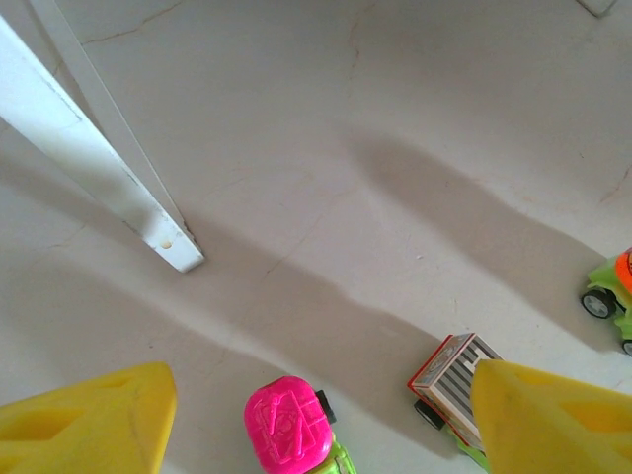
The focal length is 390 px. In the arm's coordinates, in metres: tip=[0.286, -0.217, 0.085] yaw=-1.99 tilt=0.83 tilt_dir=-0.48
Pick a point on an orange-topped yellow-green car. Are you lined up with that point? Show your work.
Orange-topped yellow-green car: pixel (606, 298)
Going straight down, the gripper lands at: (315, 384)
Gap right in the picture ~ 0.125 m
Gap up in the picture ~ 0.033 m
Picture right, in the arm's axes = (cos(yaw), sin(yaw)) = (cos(-1.99), sin(-1.99)) = (-0.407, -0.913)
Picture up, in the arm's axes = (-sin(yaw), cos(yaw)) = (0.913, -0.407)
Move = gap right * picture right + gap up * picture up = 0.125 * (-0.407, -0.913) + 0.033 * (0.913, -0.407) = (-0.021, -0.128) m
Goal = tip + move = (0.286, -0.217) + (-0.021, -0.128) = (0.265, -0.345) m
Distance to move = sqrt((-0.021)**2 + (-0.128)**2) = 0.130 m
Lined up (within 0.02 m)? 0.130 >= 0.02, so no
